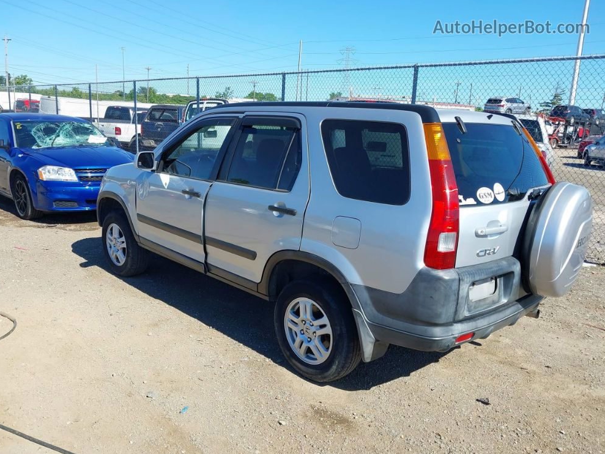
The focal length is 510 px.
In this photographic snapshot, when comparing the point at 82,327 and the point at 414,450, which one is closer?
the point at 414,450

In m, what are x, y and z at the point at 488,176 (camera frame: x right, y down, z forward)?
(1.21, -0.33, 3.31)

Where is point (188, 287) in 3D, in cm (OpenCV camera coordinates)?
(-123, 65, 547)

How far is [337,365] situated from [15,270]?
13.8ft

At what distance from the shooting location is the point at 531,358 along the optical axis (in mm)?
4107

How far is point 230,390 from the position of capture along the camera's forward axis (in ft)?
11.5

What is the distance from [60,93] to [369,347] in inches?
1412

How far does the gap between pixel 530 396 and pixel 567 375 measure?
1.69 ft

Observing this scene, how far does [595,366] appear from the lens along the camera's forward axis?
4020 mm

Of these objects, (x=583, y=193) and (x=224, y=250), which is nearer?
(x=583, y=193)

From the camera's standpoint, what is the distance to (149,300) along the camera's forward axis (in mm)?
5042

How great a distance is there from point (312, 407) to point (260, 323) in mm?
1379

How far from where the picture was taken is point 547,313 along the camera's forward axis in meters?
5.03

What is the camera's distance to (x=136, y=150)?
1369 cm

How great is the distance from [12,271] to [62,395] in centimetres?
294

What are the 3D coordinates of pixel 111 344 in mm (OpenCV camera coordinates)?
(-1549, 947, 4100)

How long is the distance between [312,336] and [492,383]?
137 cm

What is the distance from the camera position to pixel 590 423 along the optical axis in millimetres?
3266

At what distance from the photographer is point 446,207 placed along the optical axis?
2869 mm

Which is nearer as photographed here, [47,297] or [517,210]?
[517,210]

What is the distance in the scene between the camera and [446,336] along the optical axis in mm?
2990

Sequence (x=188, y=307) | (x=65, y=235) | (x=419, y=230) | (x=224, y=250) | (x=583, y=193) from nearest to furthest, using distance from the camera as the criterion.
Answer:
(x=419, y=230) → (x=583, y=193) → (x=224, y=250) → (x=188, y=307) → (x=65, y=235)

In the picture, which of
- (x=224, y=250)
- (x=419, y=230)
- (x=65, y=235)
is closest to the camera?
(x=419, y=230)
